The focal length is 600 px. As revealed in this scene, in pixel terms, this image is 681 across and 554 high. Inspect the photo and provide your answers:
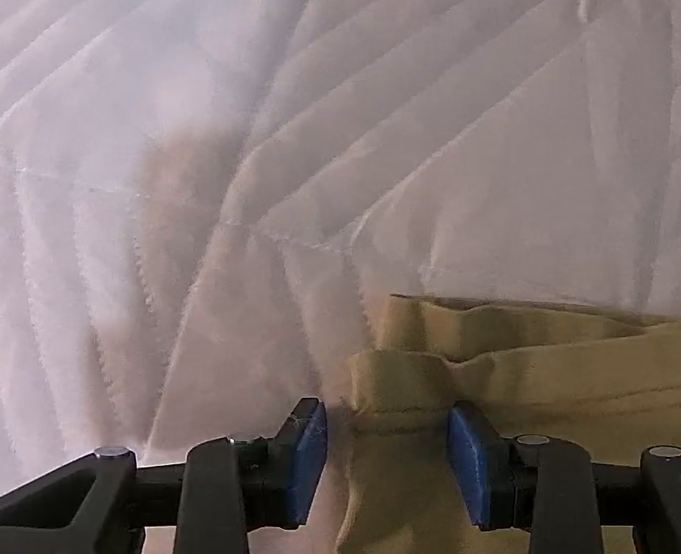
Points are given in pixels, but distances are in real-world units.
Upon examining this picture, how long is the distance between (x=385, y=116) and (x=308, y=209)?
0.124 feet

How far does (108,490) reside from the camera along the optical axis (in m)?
0.084

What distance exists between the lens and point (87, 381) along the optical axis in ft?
0.536

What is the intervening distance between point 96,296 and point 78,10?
0.102 meters

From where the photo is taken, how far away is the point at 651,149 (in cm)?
18.3

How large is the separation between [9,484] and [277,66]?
0.152 m

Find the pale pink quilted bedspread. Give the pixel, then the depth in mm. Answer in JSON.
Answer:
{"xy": [156, 112], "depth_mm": 180}

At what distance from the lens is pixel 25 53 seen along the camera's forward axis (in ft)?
0.603

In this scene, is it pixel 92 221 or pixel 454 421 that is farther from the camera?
pixel 92 221

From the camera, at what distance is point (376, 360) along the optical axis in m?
0.152

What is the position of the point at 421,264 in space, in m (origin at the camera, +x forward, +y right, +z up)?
(0.173, 0.023, 0.003)

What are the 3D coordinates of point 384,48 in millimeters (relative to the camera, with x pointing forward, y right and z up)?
(187, 13, 73)

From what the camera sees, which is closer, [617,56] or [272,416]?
[272,416]

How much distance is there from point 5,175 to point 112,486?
0.434ft

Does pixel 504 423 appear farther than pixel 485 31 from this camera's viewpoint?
No

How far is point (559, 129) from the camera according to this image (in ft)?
0.601

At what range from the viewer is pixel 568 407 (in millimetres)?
153

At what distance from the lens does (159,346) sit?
0.166 metres
